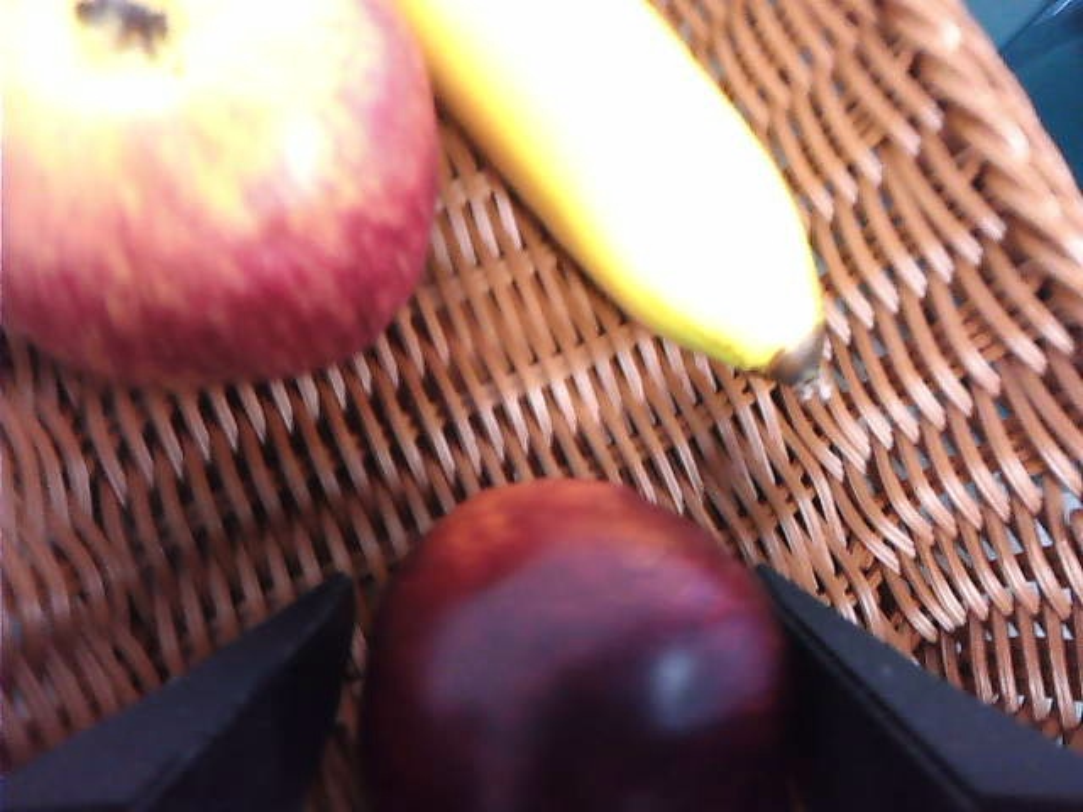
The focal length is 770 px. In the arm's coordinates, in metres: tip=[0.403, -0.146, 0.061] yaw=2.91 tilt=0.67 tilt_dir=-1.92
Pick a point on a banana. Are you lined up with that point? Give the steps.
Banana: pixel (643, 168)
Spot straight below the gripper: (560, 591)
Gap right in the image ≈ 0.011 m
Gap up in the image ≈ 0.065 m
Image right, in the arm's axes = (cos(yaw), sin(yaw)) = (cos(2.91), sin(2.91)) = (-0.973, 0.230)
Image up, in the arm's axes = (-sin(yaw), cos(yaw)) = (-0.230, -0.973)
Move = gap right × image right + gap up × image up = 0.011 × (-0.973, 0.230) + 0.065 × (-0.230, -0.973) = (-0.026, -0.061) m
Goal = tip + move = (0.403, -0.146) + (-0.026, -0.061) = (0.377, -0.207) m
Length of the move = √((-0.026)² + (-0.061)²) = 0.066 m
Lined up (within 0.02 m)? 0.066 ≥ 0.02, so no
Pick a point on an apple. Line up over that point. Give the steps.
Apple: pixel (203, 185)
Spot straight below the gripper: (560, 591)
Gap right in the image ≈ -0.045 m
Gap up in the image ≈ 0.043 m
Image right, in the arm's axes = (cos(yaw), sin(yaw)) = (cos(2.91), sin(2.91)) = (-0.973, 0.230)
Image up, in the arm's axes = (-sin(yaw), cos(yaw)) = (-0.230, -0.973)
Move = gap right × image right + gap up × image up = -0.045 × (-0.973, 0.230) + 0.043 × (-0.230, -0.973) = (0.034, -0.052) m
Goal = tip + move = (0.403, -0.146) + (0.034, -0.052) = (0.437, -0.198) m
Length of the move = √(0.034² + (-0.052)²) = 0.062 m
Lined up already (within 0.02 m)? 0.062 ≥ 0.02, so no
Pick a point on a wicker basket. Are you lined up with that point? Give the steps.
Wicker basket: pixel (948, 339)
Spot straight below the gripper: (560, 591)
Gap right in the image ≈ 0.065 m
Gap up in the image ≈ 0.041 m
Image right, in the arm's axes = (cos(yaw), sin(yaw)) = (cos(2.91), sin(2.91)) = (-0.973, 0.230)
Image up, in the arm's axes = (-sin(yaw), cos(yaw)) = (-0.230, -0.973)
Move = gap right × image right + gap up × image up = 0.065 × (-0.973, 0.230) + 0.041 × (-0.230, -0.973) = (-0.073, -0.025) m
Goal = tip + move = (0.403, -0.146) + (-0.073, -0.025) = (0.330, -0.171) m
Length of the move = √((-0.073)² + (-0.025)²) = 0.077 m
Lined up (within 0.02 m)? 0.077 ≥ 0.02, so no
